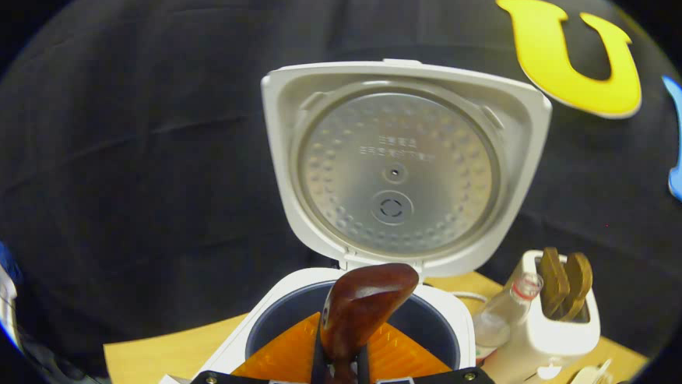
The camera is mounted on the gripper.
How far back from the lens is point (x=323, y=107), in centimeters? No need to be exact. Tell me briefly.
Point (x=323, y=107) is at a depth of 17 centimeters.
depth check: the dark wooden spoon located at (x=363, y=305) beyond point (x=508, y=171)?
nope
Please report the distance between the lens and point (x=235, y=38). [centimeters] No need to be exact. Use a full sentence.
The estimated depth of point (x=235, y=38) from the camera is 55 centimeters.
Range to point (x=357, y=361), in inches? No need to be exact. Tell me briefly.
The distance between the lens and point (x=357, y=361) is 3 inches.
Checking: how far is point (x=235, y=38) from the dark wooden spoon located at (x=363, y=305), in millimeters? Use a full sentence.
In the real scene, point (x=235, y=38) and the dark wooden spoon located at (x=363, y=305) are separated by 798 millimeters, point to point.
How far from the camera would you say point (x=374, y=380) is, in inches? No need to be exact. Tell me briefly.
Point (x=374, y=380) lies at roughly 3 inches from the camera.
